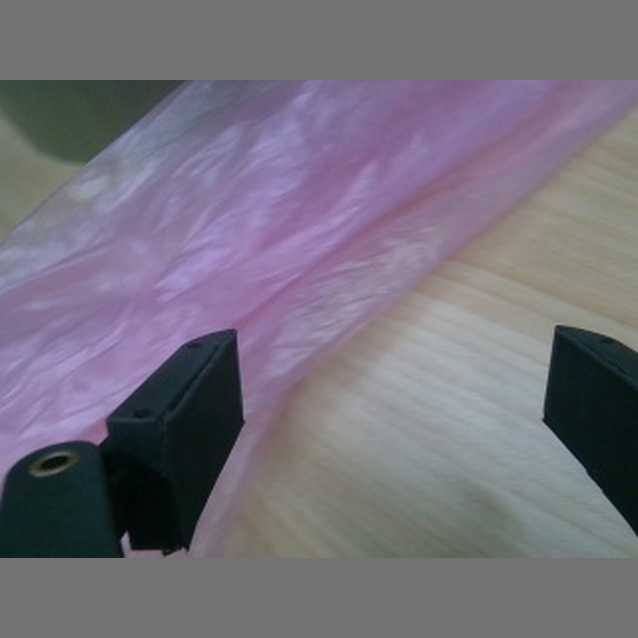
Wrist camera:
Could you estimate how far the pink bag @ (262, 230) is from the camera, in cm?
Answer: 18.9 centimetres
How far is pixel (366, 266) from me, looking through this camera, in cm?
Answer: 17.2 centimetres
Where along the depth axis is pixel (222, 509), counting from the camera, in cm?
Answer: 12.4 centimetres
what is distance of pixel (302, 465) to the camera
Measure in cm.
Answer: 12.8 centimetres
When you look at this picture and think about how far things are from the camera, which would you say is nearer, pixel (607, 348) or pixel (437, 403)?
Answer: pixel (607, 348)
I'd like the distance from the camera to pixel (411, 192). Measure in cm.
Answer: 19.5 centimetres
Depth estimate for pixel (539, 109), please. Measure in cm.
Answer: 22.9 centimetres
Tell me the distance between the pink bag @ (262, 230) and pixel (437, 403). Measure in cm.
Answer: 10.5 centimetres
